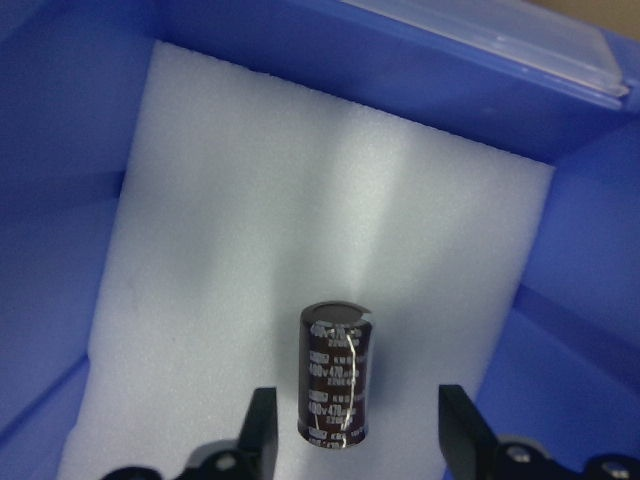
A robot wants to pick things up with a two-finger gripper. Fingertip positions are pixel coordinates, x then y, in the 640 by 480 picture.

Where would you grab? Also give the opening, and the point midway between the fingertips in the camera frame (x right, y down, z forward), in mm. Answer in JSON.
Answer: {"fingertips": [[275, 363], [391, 364]], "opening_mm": 55, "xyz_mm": [4, 60, 217]}

